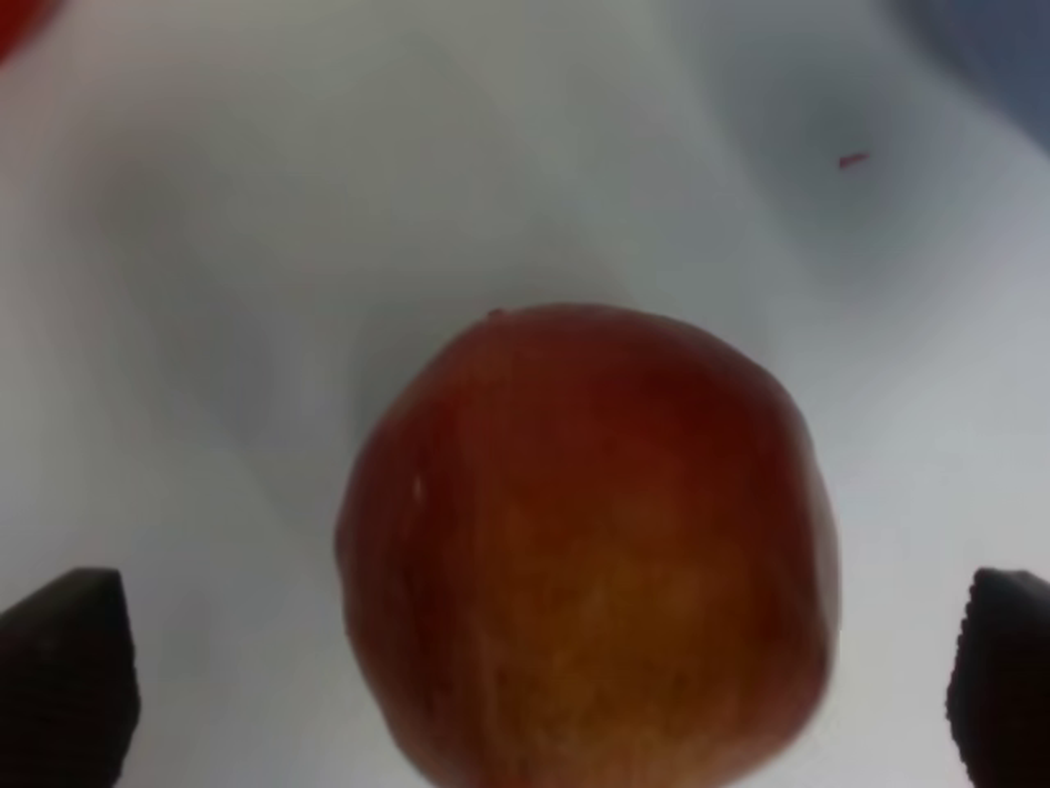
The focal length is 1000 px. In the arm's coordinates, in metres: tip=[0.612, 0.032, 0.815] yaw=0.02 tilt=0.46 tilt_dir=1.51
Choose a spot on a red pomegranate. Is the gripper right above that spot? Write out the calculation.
Red pomegranate: at (591, 540)
Spot straight below the gripper: (549, 644)
Error right in the picture ≈ 0.002 m
Error up in the picture ≈ 0.014 m
Picture right, in the arm's axes = (cos(yaw), sin(yaw)) = (cos(0.02), sin(0.02)) = (1.000, 0.020)
Picture up, in the arm's axes = (-sin(yaw), cos(yaw)) = (-0.020, 1.000)
Move = error right × picture right + error up × picture up = 0.002 × (1.000, 0.020) + 0.014 × (-0.020, 1.000) = (0.002, 0.014) m
Target = tip + move = (0.612, 0.032) + (0.002, 0.014) = (0.614, 0.046) m
Length of the move = √(0.002² + 0.014²) = 0.014 m
Lined up (within 0.02 m)? 0.014 < 0.02, so yes
